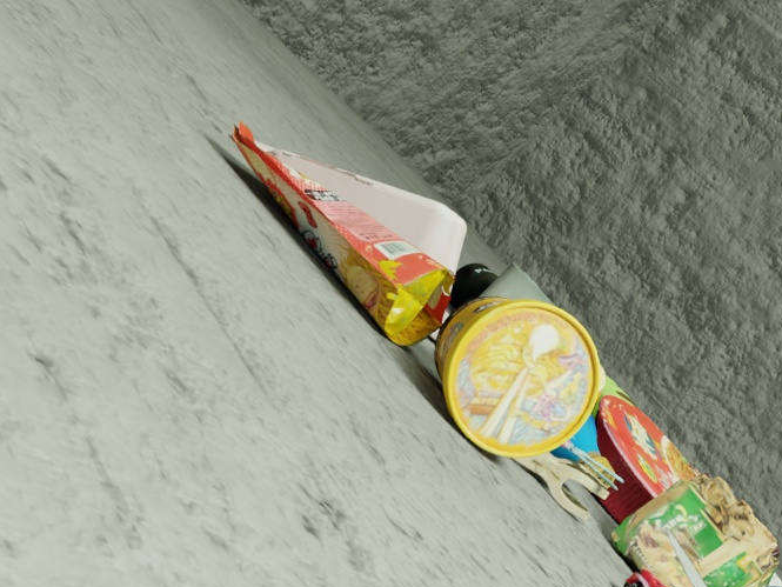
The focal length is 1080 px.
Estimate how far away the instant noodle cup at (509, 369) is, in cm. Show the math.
Edges: (439, 376), (604, 376)
Physical span ≈ 12.9 cm
Apparent span = 604 - 439 = 165 px
Depth = focal length * physical span / apparent span = 1080 * 12.9 / 165 = 84.4 cm
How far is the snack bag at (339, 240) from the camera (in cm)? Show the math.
Edges: (238, 124), (424, 339)
Physical span ≈ 23.2 cm
Apparent span = sqrt((424 - 238)^2 + (339 - 124)^2) = 284 px
Depth = focal length * physical span / apparent span = 1080 * 23.2 / 284 = 88.2 cm
